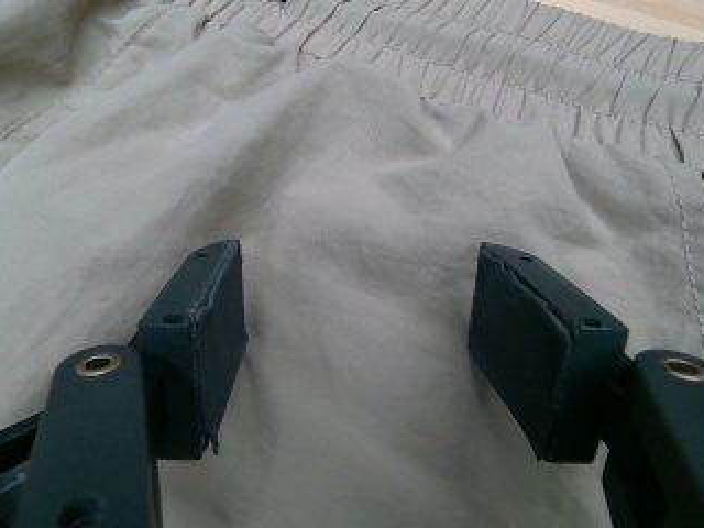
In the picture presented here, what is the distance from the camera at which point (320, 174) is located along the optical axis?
0.493ft

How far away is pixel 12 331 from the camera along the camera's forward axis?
102 millimetres

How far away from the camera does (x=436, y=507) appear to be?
0.308 ft

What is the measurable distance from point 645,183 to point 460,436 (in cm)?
10.9

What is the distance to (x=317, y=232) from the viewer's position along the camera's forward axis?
13.0 centimetres

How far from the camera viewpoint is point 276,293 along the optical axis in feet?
0.392

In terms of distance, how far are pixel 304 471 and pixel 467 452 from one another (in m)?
0.033

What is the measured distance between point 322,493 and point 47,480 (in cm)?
5.6

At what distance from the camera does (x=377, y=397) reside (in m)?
0.102

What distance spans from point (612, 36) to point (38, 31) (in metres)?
0.219

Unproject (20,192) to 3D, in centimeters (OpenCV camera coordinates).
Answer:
(-9.7, -2.1, 13.3)

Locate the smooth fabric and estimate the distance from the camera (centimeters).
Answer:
(361, 221), 13.1 centimeters

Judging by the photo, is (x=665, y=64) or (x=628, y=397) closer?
(x=628, y=397)

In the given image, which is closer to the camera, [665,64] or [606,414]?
[606,414]

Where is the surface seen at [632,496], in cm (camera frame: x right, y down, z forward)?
(3.8, 3.2, 6.8)

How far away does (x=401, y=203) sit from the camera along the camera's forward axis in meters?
0.141

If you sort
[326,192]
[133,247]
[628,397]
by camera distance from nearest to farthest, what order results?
[628,397]
[133,247]
[326,192]

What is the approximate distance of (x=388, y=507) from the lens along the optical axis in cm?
9.2
